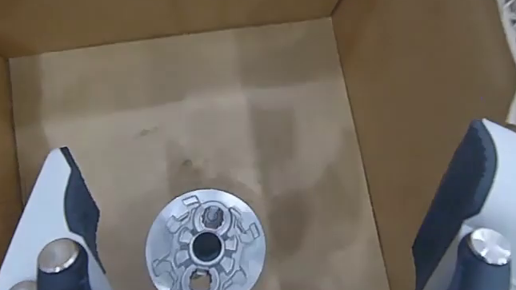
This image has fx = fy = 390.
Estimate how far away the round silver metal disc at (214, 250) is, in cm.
23.6
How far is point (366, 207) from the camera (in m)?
0.256
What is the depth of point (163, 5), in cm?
22.1
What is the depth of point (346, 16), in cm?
25.1
